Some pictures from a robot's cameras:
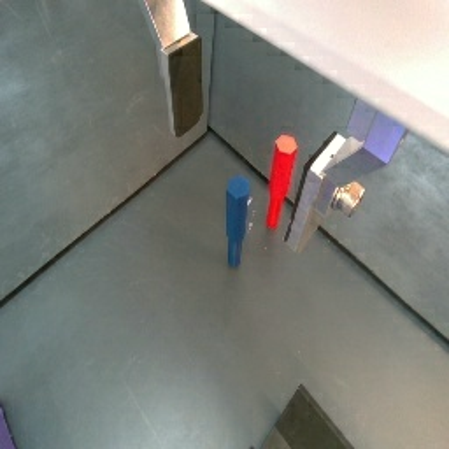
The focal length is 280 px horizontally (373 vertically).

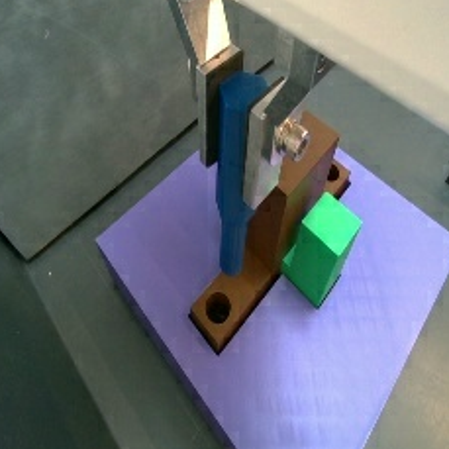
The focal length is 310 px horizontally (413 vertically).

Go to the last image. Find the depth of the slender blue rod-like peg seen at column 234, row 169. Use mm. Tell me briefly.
About 139 millimetres.
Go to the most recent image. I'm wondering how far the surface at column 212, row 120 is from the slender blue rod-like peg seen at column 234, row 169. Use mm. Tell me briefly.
roughly 19 millimetres
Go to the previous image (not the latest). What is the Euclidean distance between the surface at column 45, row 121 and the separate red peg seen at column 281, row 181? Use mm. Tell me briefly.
Close to 279 millimetres.
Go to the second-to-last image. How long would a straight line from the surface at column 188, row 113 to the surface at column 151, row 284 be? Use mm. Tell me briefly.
It's about 224 millimetres.
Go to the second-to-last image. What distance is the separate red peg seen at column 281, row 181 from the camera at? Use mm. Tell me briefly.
It's roughly 301 millimetres from the lens.
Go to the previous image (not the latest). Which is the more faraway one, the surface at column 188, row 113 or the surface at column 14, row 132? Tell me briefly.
The surface at column 14, row 132 is deeper.
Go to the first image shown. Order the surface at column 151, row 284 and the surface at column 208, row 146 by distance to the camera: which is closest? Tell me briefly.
The surface at column 151, row 284.
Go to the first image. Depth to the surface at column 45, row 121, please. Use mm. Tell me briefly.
I'd say 319 millimetres.
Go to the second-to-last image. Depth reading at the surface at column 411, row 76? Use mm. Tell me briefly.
It's about 61 millimetres away.
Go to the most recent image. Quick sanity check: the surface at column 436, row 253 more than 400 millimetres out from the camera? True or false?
False
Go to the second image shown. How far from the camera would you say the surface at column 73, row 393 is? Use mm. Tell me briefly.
That's 237 millimetres.
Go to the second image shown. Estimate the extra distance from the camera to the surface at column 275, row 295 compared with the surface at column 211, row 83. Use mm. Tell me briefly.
Approximately 116 millimetres.
